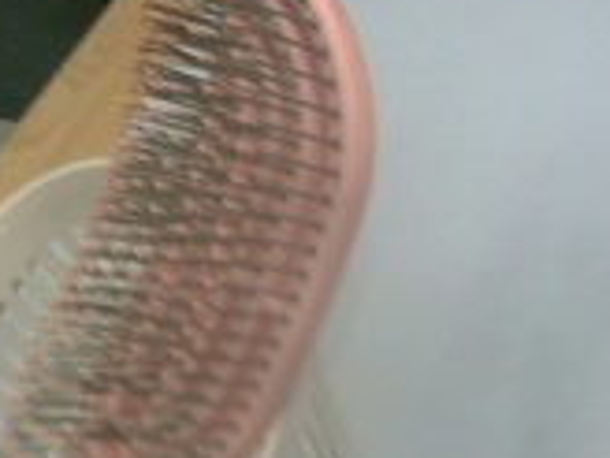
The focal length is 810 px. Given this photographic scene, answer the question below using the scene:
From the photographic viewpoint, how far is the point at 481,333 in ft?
0.894

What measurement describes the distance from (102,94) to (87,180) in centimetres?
24.3

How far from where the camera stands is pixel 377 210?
0.322m

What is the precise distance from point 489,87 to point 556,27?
43 mm

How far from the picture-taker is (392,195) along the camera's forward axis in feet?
1.062

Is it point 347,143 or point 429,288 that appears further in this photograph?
point 429,288

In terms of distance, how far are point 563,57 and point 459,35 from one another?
0.050 meters

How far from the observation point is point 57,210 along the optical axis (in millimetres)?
232

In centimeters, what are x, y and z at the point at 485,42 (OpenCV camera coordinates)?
(8.0, -8.2, 36.3)

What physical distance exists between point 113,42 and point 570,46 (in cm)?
27.0

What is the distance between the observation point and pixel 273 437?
6.12 inches

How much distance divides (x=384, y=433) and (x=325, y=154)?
0.473 feet

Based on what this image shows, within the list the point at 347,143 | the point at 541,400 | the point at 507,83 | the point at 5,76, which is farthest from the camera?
the point at 5,76

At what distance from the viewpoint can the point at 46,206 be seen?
0.230 metres

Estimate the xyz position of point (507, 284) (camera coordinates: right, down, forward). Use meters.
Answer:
(0.071, 0.020, 0.282)

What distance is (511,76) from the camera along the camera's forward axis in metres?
0.345

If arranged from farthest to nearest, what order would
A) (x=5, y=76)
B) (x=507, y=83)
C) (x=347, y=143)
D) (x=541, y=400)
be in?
(x=5, y=76), (x=507, y=83), (x=541, y=400), (x=347, y=143)

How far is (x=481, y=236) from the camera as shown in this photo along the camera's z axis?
298 millimetres

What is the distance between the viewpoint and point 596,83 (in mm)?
328

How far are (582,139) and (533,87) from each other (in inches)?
1.43

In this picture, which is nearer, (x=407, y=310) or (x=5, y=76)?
(x=407, y=310)

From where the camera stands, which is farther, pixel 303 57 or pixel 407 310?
pixel 407 310

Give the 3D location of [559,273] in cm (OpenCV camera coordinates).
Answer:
(8.8, 1.6, 27.8)
